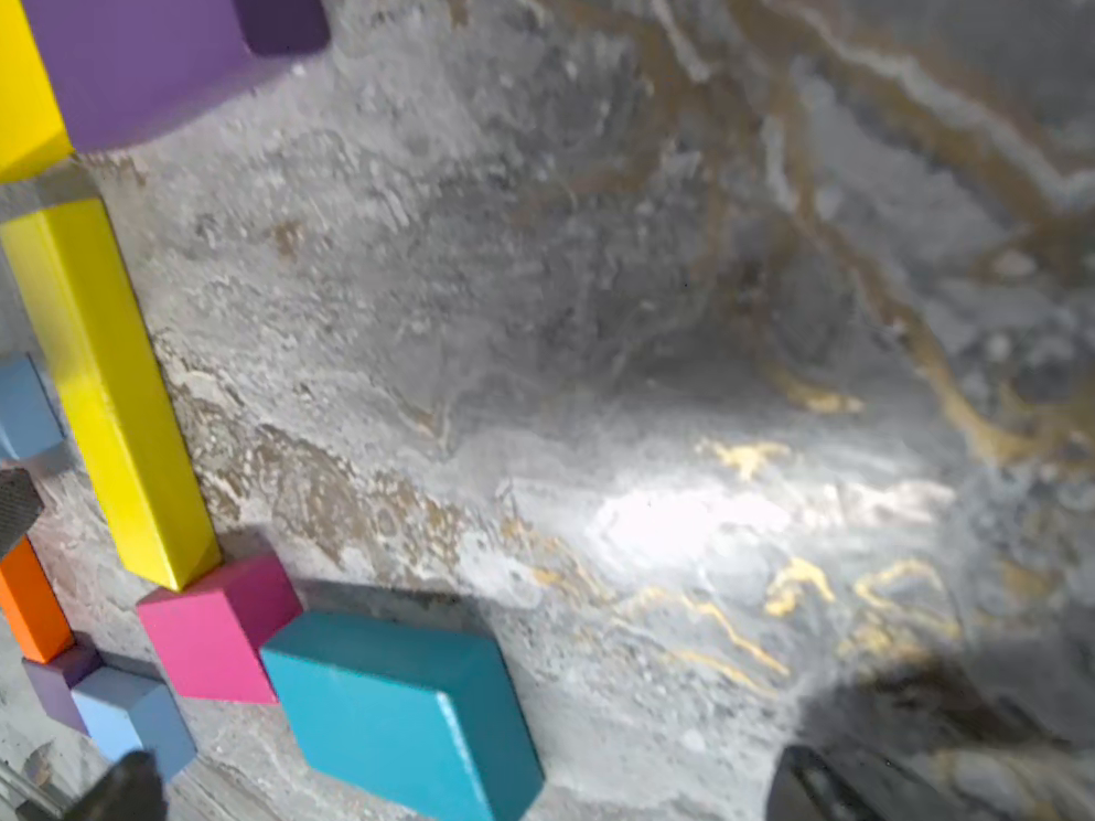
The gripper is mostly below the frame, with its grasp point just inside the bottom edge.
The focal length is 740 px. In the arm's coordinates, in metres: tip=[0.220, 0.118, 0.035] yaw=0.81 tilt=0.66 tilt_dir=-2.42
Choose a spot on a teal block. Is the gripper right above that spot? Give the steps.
Teal block: at (398, 710)
Spot straight below the gripper: (596, 650)
Error right in the image ~ -0.031 m
Error up in the image ~ -0.020 m
Image right, in the arm's axes = (cos(yaw), sin(yaw)) = (cos(0.81), sin(0.81)) = (0.689, 0.724)
Image up, in the arm's axes = (-sin(yaw), cos(yaw)) = (-0.724, 0.689)
Move = error right * image right + error up * image up = -0.031 * (0.689, 0.724) + (-0.020) * (-0.724, 0.689) = (-0.007, -0.036) m
Target = tip + move = (0.220, 0.118) + (-0.007, -0.036) = (0.213, 0.082) m
Distance to move = sqrt((-0.007)**2 + (-0.036)**2) = 0.037 m
Lined up (within 0.02 m)? 0.037 >= 0.02, so no
